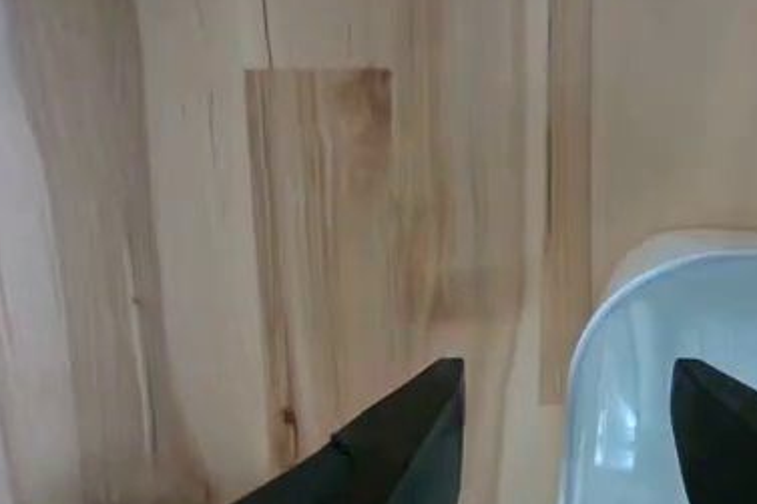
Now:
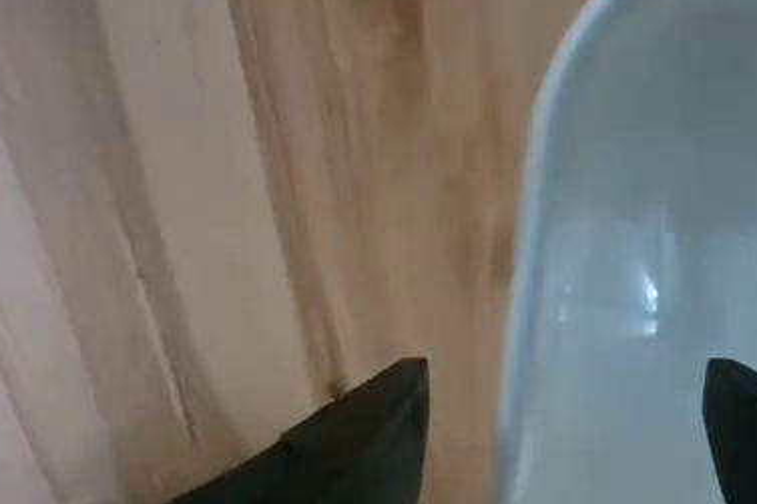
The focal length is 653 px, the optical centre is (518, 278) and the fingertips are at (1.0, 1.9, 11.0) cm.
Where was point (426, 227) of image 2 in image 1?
[379, 277]
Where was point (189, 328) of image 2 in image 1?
[169, 358]
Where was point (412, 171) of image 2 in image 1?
[371, 229]
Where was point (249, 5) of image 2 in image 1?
[261, 91]
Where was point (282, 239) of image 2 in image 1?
[259, 279]
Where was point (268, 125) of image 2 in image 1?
[261, 184]
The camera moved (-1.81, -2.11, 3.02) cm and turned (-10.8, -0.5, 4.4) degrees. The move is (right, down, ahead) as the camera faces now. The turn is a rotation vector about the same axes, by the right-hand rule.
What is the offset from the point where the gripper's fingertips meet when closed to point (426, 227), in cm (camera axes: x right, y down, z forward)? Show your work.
In image 1: (379, 277)
Lens distortion: small
With the camera's turn undone = (379, 277) rotated by (10.8, 0.5, -4.4) degrees = (378, 163)
Parallax in y = 163 - 227 = -64 px
Pixels from centre = 163 - 278 = -115 px
Depth = (focal length · move down - pixels from centre · move ahead) / parallax = (653 · (-2.11) - (-115) · 3.02) / (-64) = (-1377.83 - (-347.3)) / (-64) = -1030.53 / (-64) = 16.1 cm
Right of the camera = (x - centre x) · depth / focal length = (426 - 518) · 16.1 / 653 = -2.3 cm
Down from the camera = (y - centre y) · depth / focal length = (227 - 278) · 16.1 / 653 = -1.3 cm
From the fingertips = (right, down, depth) - fingertips = (-2.3, -1.3, 16.1) - (1.0, 1.9, 11.0) = (-3.3, -3.2, 5.1) cm
Is that point where the fingertips would close? no
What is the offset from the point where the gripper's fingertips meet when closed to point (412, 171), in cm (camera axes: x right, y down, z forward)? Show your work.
In image 1: (371, 229)
Lens distortion: small
With the camera's turn undone = (371, 229) rotated by (10.8, 0.5, -4.4) degrees = (364, 114)
Parallax in y = 114 - 171 = -57 px
Pixels from centre = 114 - 278 = -164 px
Depth = (focal length · move down - pixels from centre · move ahead) / parallax = (653 · (-2.11) - (-164) · 3.02) / (-57) = (-1377.83 - (-495.28)) / (-57) = -882.55 / (-57) = 15.5 cm
Right of the camera = (x - centre x) · depth / focal length = (412 - 518) · 15.5 / 653 = -2.5 cm
Down from the camera = (y - centre y) · depth / focal length = (171 - 278) · 15.5 / 653 = -2.5 cm
From the fingertips = (right, down, depth) - fingertips = (-2.5, -2.5, 15.5) - (1.0, 1.9, 11.0) = (-3.5, -4.4, 4.5) cm
Is that point where the fingertips would close? no
